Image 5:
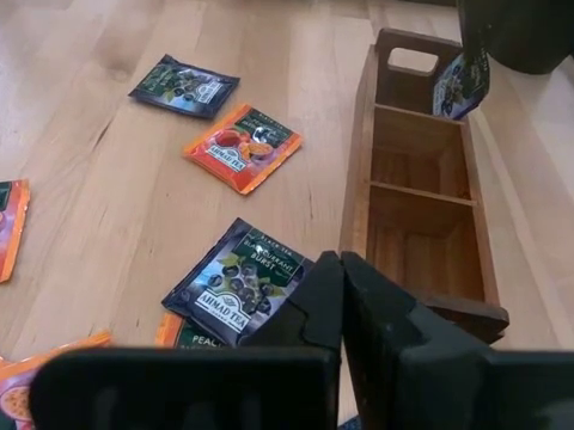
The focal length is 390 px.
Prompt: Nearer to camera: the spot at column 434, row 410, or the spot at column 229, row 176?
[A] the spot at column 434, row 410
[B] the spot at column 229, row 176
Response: [A]

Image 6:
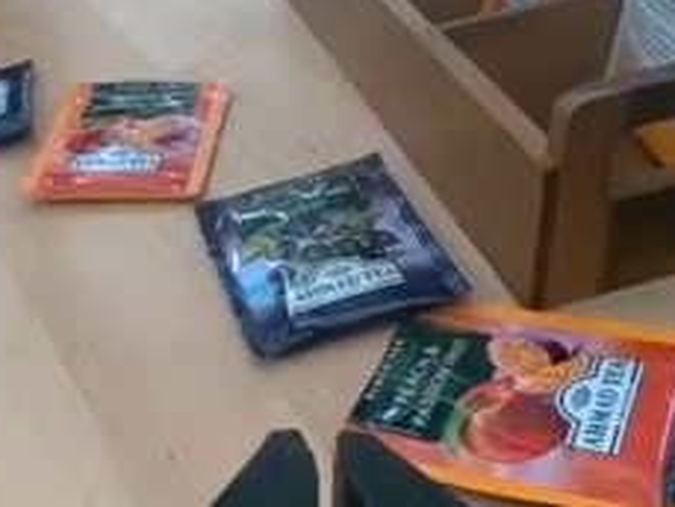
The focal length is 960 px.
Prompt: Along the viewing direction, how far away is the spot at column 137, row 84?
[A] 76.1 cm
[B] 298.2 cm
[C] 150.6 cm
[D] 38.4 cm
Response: [D]

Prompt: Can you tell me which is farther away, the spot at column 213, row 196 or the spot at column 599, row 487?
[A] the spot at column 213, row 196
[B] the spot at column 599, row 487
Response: [A]

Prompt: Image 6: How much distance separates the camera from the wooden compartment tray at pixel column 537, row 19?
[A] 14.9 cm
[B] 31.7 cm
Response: [B]

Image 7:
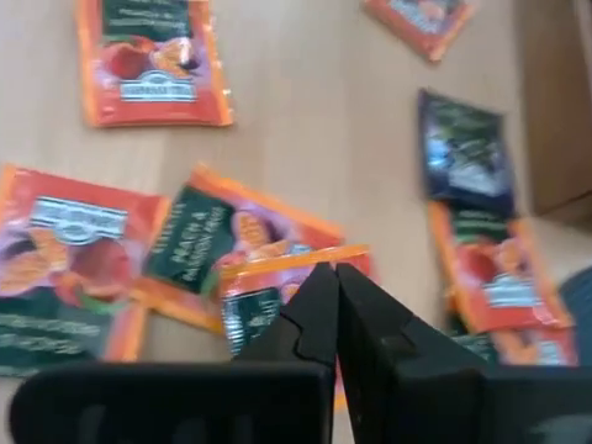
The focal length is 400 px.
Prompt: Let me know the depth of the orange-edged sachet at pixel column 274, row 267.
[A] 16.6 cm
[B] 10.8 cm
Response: [A]

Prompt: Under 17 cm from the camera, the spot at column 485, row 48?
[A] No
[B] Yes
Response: [A]

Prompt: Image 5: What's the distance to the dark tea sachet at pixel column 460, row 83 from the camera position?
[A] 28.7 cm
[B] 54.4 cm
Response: [A]

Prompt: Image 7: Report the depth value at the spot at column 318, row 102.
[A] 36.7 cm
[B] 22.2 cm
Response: [B]

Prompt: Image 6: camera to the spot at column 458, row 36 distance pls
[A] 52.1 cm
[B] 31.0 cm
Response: [B]

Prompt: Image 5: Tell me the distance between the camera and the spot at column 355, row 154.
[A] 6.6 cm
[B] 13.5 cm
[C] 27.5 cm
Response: [C]

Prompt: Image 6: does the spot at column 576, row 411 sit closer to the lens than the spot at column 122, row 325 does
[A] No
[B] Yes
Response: [B]

